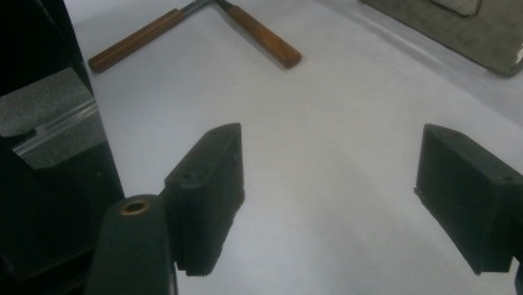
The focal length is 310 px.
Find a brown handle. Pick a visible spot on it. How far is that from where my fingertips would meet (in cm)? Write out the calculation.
Where the fingertips would meet: pixel (327, 141), depth: about 11.2 cm
Brown handle: pixel (110, 56), depth: about 28.4 cm
Forward = object depth - fingertip depth = 28.4 - 11.2 = 17.2 cm
Right of the fingertips: about -18.5 cm
Down from the fingertips: about -6.8 cm
Distance = sqrt(forward^2 + right^2 + down^2) = sqrt(17.2^2 + (-18.5)^2 + (-6.8)^2) = 26.2 cm
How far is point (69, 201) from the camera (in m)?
0.242
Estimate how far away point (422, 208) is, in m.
0.165
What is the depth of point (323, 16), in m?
0.278
